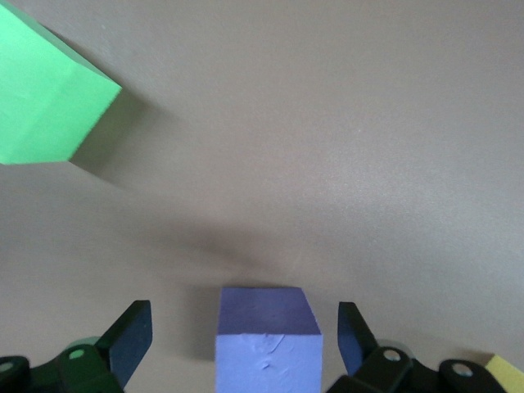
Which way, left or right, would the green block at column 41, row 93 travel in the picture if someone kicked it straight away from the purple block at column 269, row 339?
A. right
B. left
B.
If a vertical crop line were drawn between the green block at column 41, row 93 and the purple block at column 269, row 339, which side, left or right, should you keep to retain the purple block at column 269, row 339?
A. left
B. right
B.
